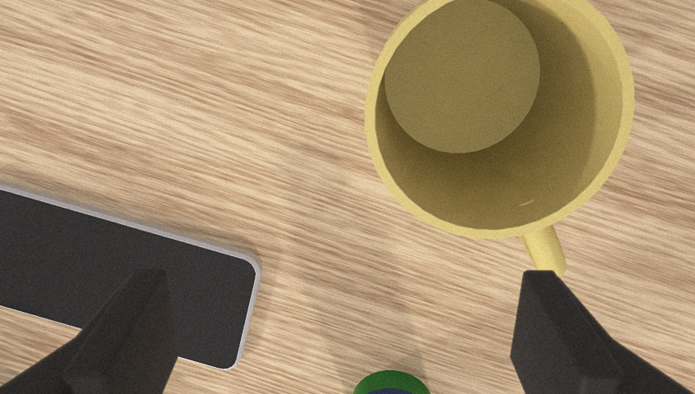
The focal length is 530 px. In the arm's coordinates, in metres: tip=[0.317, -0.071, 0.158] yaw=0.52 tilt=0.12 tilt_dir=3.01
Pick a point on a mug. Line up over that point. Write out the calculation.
Mug: pixel (500, 116)
Going straight down, the gripper lands at: (378, 135)
Error right in the picture ≈ 0.054 m
Error up in the picture ≈ 0.012 m
Picture right, in the arm's axes = (cos(yaw), sin(yaw)) = (cos(0.52), sin(0.52)) = (0.868, 0.497)
Picture up, in the arm's axes = (-sin(yaw), cos(yaw)) = (-0.497, 0.868)
Move = error right × picture right + error up × picture up = 0.054 × (0.868, 0.497) + 0.012 × (-0.497, 0.868) = (0.041, 0.037) m
Target = tip + move = (0.317, -0.071) + (0.041, 0.037) = (0.358, -0.034) m
Length of the move = √(0.041² + 0.037²) = 0.055 m
Lined up before the move (within 0.02 m)? 0.055 ≥ 0.02, so no
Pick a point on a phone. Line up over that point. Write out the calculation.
Phone: pixel (101, 251)
Going straight down, the gripper lands at: (378, 135)
Error right in the picture ≈ -0.141 m
Error up in the picture ≈ -0.063 m
Picture right, in the arm's axes = (cos(yaw), sin(yaw)) = (cos(0.52), sin(0.52)) = (0.868, 0.497)
Picture up, in the arm's axes = (-sin(yaw), cos(yaw)) = (-0.497, 0.868)
Move = error right × picture right + error up × picture up = -0.141 × (0.868, 0.497) + (-0.063) × (-0.497, 0.868) = (-0.091, -0.125) m
Target = tip + move = (0.317, -0.071) + (-0.091, -0.125) = (0.226, -0.196) m
Length of the move = √((-0.091)² + (-0.125)²) = 0.155 m
Lined up before the move (within 0.02 m)? 0.155 ≥ 0.02, so no
